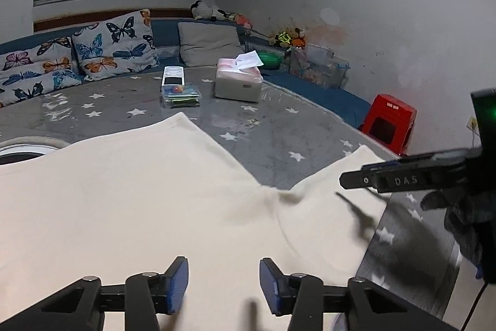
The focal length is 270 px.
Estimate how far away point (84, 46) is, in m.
1.468
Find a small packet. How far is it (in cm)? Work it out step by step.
Position in the image: (181, 98)
Edge pixels: (161, 96), (201, 95)
Size in the image = sqrt((201 - 161)**2 + (96 - 95)**2) = 40 px
Physical size ~ 6.6 cm
Distance from the camera = focal length * physical size / size in the image = 270 * 6.6 / 40 = 44.5 cm
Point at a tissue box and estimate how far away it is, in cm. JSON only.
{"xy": [239, 84], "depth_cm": 46.9}
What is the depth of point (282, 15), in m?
2.107
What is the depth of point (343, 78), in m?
1.909
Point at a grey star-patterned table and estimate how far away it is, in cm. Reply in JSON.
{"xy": [281, 130], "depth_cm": 40.9}
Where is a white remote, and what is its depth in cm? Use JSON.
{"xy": [172, 77], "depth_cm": 52.5}
